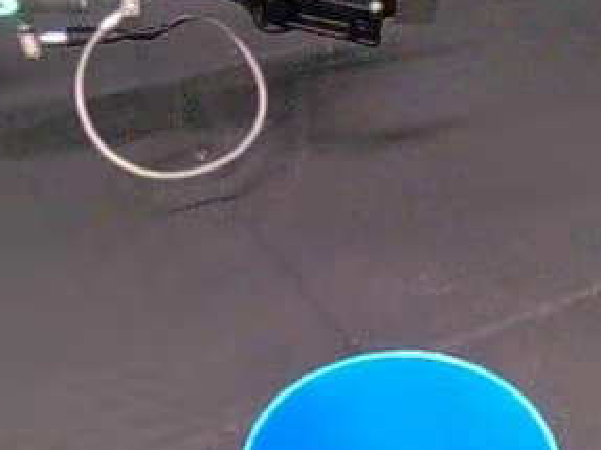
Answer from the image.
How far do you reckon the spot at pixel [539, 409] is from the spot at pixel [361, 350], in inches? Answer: 2.7 inches.
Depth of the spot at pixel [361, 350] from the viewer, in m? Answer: 0.304 metres.
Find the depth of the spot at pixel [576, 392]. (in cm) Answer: 27.6 centimetres.
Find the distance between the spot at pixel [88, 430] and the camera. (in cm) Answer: 28.5 centimetres.
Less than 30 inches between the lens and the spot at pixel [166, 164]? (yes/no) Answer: Yes.
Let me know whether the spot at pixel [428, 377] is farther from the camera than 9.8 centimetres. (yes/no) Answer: Yes.
